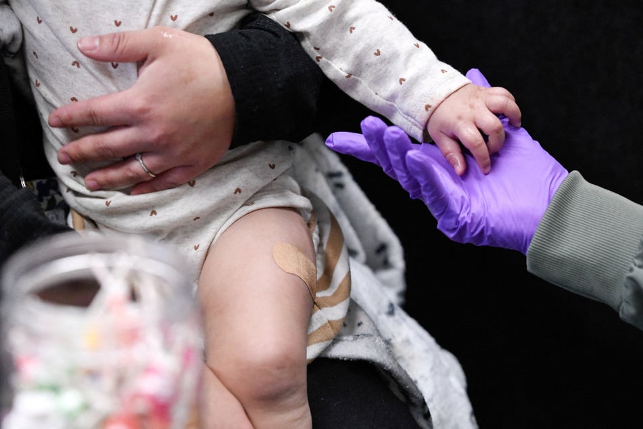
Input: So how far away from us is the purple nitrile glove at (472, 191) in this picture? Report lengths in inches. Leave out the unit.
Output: 30.2
